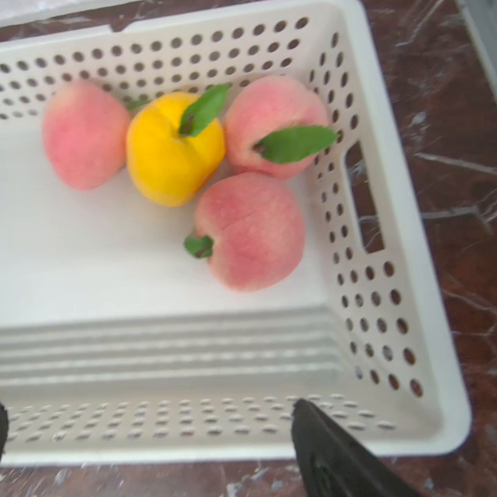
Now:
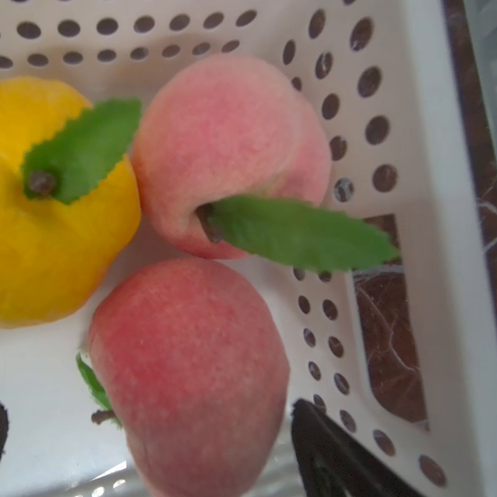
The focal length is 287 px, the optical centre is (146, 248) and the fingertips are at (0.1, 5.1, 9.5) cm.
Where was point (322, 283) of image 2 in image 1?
[330, 173]
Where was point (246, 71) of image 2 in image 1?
[277, 80]
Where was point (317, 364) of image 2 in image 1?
[333, 231]
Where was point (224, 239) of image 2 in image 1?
[269, 159]
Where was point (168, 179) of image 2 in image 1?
[239, 130]
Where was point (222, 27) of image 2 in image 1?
[272, 68]
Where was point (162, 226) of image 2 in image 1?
[237, 157]
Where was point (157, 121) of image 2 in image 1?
[235, 106]
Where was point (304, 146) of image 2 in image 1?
[308, 109]
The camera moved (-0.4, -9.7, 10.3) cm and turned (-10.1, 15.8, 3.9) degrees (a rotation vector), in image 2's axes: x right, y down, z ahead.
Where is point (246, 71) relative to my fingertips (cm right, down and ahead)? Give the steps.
Match in image 1: (277, 80)
Lens distortion: small
Without the rotation = (277, 80) rotated by (10.1, -15.8, -3.9) degrees = (187, 15)
Disparity in x = 187 − 246 = -59 px
Pixels from centre = 187 − 146 = 41 px
Depth = (focal length × move right − pixels from centre × move ahead) ÷ disparity = (287 × (-0.4) − 41 × 10.3) ÷ (-59) = (-114.8 − 422.3) ÷ (-59) = -537.1 ÷ (-59) = 9.1 cm
Right of the camera ≈ 3.2 cm
Down from the camera ≈ -5.3 cm
From the fingertips = (right, down, depth) − fingertips = (3.2, -5.3, 9.1) − (0.1, 5.1, 9.5) = (3.1, -10.4, -0.4) cm
Is that point where the fingertips would close? no
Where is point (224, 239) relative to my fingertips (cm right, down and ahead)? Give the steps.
Match in image 1: (269, 159)
Lens distortion: small
Without the rotation = (269, 159) rotated by (10.1, -15.8, -3.9) degrees = (181, 103)
Disparity in y = 103 − 239 = -136 px
Pixels from centre = 103 − 248 = -145 px
Depth = (focal length × move down − pixels from centre × move ahead) ÷ disparity = (287 × (-9.7) − (-145) × 10.3) ÷ (-136) = (-2783.9 − (-1493.5)) ÷ (-136) = -1290.4 ÷ (-136) = 9.5 cm
Right of the camera = (x − centre x) × depth ÷ focal length = (224 − 146) × 9.5 ÷ 287 = 2.6 cm
Down from the camera = (y − centre y) × depth ÷ focal length = (239 − 248) × 9.5 ÷ 287 = -0.3 cm
From the fingertips = (right, down, depth) − fingertips = (2.6, -0.3, 9.5) − (0.1, 5.1, 9.5) = (2.5, -5.4, 0.0) cm
Is that point where the fingertips would close? no
